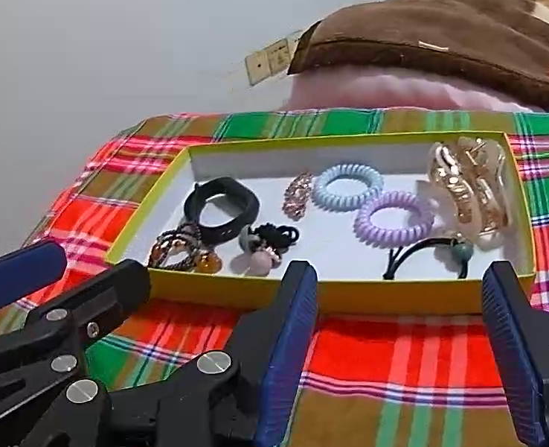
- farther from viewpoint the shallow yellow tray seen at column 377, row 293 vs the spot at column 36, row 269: The shallow yellow tray seen at column 377, row 293
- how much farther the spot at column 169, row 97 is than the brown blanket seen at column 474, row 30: 61cm
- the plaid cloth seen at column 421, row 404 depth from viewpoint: 21cm
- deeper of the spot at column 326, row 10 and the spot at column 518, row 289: The spot at column 326, row 10
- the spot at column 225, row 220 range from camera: 37cm
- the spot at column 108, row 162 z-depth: 49cm
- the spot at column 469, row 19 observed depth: 56cm
